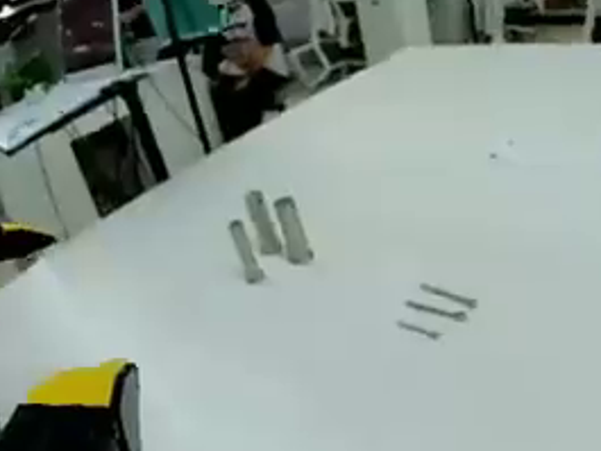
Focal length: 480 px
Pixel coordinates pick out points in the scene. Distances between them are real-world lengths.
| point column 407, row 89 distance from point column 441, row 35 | 3.36 m |
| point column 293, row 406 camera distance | 0.30 m |
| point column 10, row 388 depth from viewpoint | 0.37 m |
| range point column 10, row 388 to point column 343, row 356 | 0.31 m |
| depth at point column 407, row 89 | 0.77 m |
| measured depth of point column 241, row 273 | 0.45 m |
